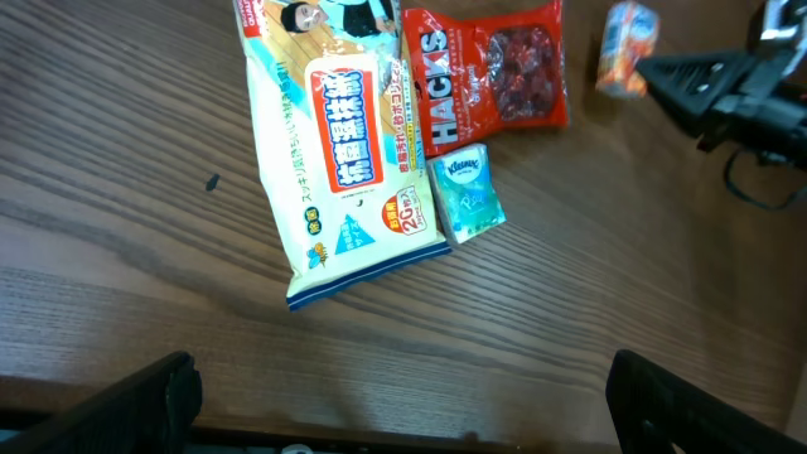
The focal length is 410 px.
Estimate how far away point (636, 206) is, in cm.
47.8
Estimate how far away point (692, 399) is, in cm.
6.9
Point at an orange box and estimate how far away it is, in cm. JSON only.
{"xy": [632, 27], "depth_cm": 38.2}
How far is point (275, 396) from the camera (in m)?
0.316
